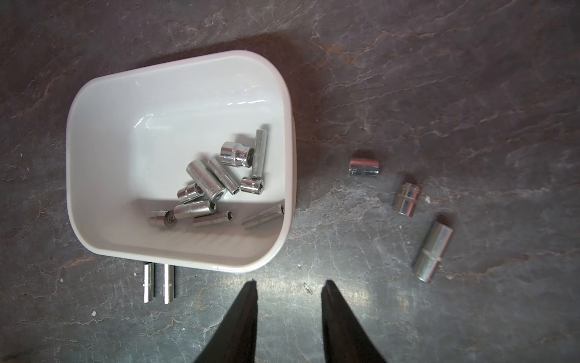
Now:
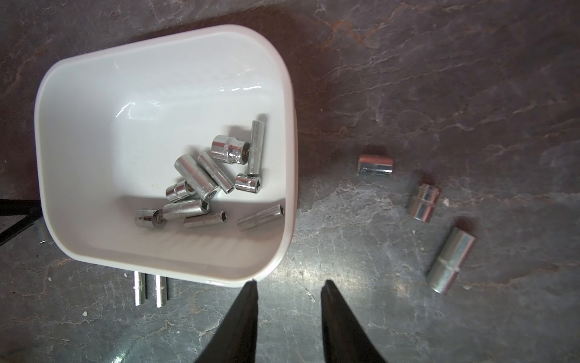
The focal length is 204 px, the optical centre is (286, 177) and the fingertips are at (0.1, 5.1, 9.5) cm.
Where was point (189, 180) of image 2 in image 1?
[199, 183]
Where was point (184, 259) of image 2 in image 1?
[193, 251]
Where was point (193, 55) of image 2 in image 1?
[207, 74]
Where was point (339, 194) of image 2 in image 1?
[334, 193]
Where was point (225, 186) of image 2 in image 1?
[231, 187]
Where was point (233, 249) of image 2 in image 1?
[237, 243]
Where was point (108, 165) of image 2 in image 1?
[125, 170]
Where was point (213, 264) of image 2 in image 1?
[219, 255]
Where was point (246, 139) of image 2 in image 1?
[251, 145]
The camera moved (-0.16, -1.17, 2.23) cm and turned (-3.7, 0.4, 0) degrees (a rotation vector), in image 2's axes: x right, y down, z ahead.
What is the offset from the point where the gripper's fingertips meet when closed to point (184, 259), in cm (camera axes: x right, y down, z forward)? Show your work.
In image 1: (193, 251)
Lens distortion: small
With the camera's turn undone = (193, 251) rotated by (3.7, -0.4, 0) degrees = (193, 237)
Shift in y = 237 − 259 = -22 px
Pixels from centre = 237 − 177 = 60 px
Depth = (focal length × move down − pixels from centre × move ahead) / shift = (204 × (-1.17) − 60 × 2.23) / (-22) = (-238.68 − 133.8) / (-22) = -372.48 / (-22) = 16.9 cm
Right of the camera ≈ -8.4 cm
Down from the camera ≈ 6.3 cm
From the fingertips = (right, down, depth) − fingertips = (-8.4, 6.3, 16.9) − (0.1, 5.1, 9.5) = (-8.5, 1.2, 7.4) cm
Between the fingers? no
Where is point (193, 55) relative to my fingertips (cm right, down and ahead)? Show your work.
In image 1: (207, 74)
Lens distortion: small
With the camera's turn undone = (207, 74) rotated by (3.7, -0.4, 0) degrees = (202, 57)
Shift in x = 202 − 193 = 9 px, too small to triangulate
Estimated depth ≈ 15.2 cm
Right of the camera ≈ -7.0 cm
Down from the camera ≈ -8.5 cm
From the fingertips = (right, down, depth) − fingertips = (-7.0, -8.5, 15.2) − (0.1, 5.1, 9.5) = (-7.1, -13.6, 5.7) cm
Between the fingers? no
